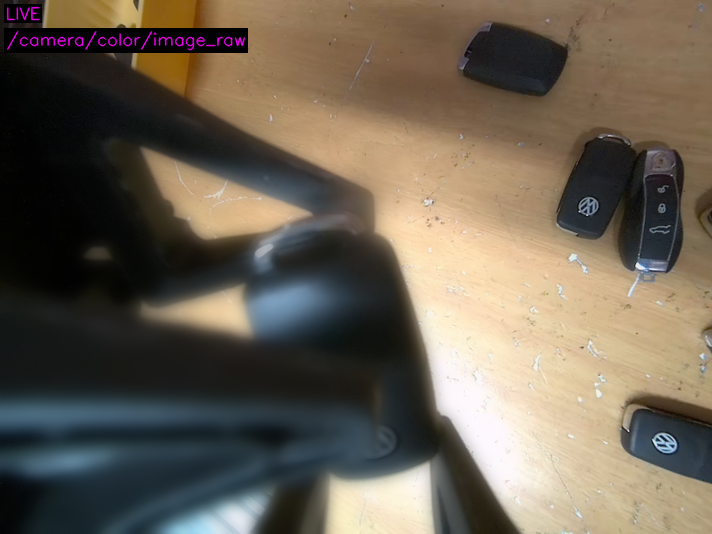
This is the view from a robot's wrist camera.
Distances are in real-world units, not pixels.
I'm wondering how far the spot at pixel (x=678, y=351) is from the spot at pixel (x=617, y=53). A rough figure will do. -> 8in
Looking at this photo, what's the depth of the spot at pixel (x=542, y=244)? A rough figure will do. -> 9in
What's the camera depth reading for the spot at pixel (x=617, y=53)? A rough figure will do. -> 8in
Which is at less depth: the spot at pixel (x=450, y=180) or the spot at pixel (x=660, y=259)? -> the spot at pixel (x=660, y=259)
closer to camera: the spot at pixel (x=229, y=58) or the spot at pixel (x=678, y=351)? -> the spot at pixel (x=678, y=351)
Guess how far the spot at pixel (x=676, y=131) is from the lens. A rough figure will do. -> 8in
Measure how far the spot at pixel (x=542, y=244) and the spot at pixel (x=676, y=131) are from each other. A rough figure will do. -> 4in
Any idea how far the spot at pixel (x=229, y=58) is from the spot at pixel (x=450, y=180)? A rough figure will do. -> 11in
